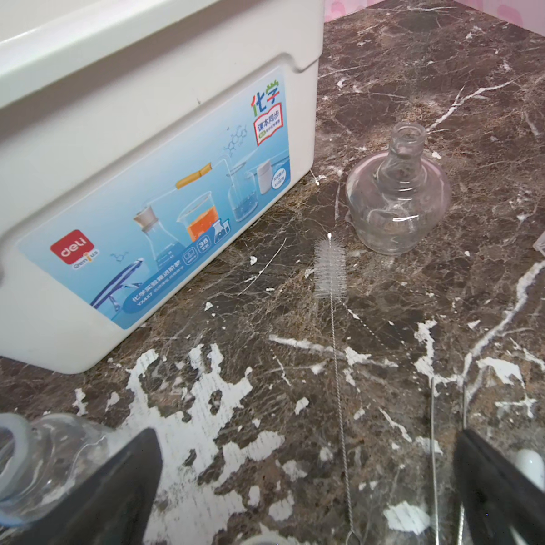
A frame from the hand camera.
- Of the two sideways gaps around the white bin at pixel 68,118, is the gap to the left border the larger one?
- No
- Compared with the spot now at the image centre, does the white bin at pixel 68,118 slip out of the picture earlier or later when the camera turns right?
- Earlier
